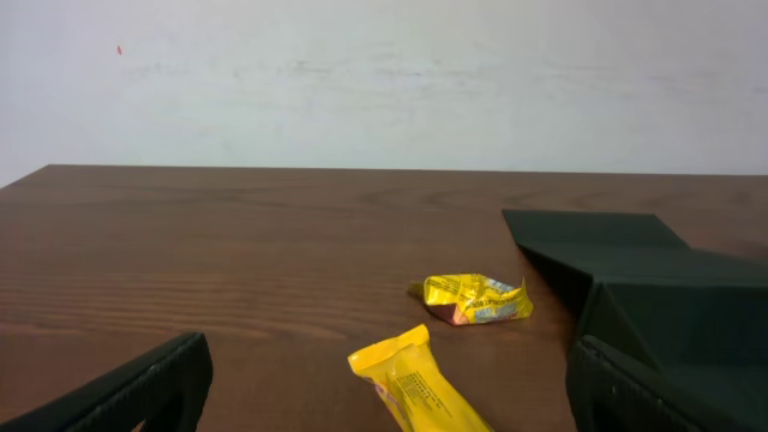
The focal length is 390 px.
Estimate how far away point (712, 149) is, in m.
0.615
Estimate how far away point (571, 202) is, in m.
0.536
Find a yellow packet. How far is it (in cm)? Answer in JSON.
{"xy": [468, 299], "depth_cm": 33.1}
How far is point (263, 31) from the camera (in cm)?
55.2
